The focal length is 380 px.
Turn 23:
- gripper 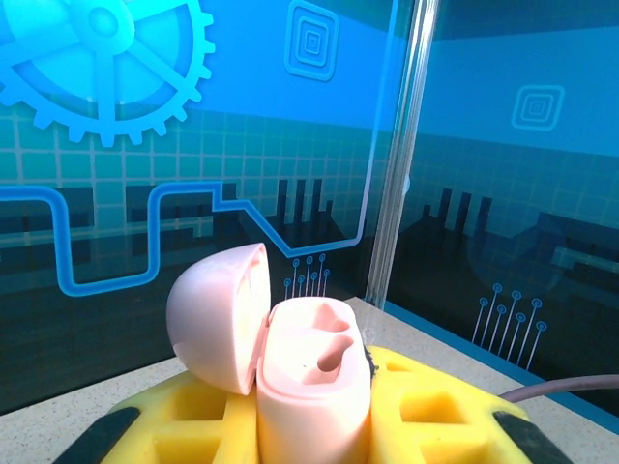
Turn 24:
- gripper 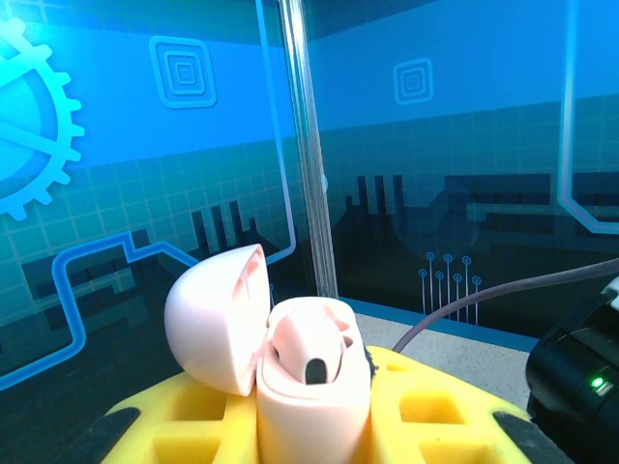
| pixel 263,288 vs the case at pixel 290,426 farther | pixel 263,288 |
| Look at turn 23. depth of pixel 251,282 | 7.8 centimeters |
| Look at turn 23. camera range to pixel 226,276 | 6.9 centimeters |
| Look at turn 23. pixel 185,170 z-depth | 56.4 centimeters |
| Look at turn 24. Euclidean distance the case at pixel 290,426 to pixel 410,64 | 74.1 centimeters |
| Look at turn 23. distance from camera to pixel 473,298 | 78.5 centimeters |
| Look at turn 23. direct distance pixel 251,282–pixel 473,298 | 80.2 centimeters |
